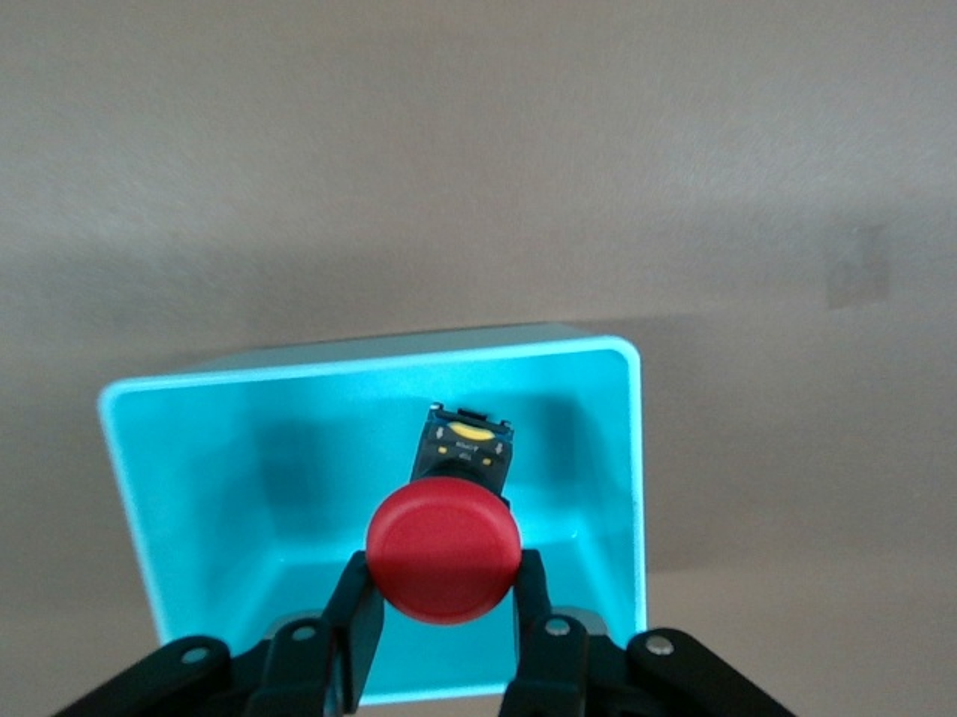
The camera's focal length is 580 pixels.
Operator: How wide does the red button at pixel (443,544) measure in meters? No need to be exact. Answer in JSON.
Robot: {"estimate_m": 0.04}
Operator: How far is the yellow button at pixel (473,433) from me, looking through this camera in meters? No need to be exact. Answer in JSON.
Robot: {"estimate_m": 0.18}
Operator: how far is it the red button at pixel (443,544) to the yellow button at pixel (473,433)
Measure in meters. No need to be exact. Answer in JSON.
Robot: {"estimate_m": 0.04}
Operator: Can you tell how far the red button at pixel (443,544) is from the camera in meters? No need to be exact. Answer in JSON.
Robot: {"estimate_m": 0.14}
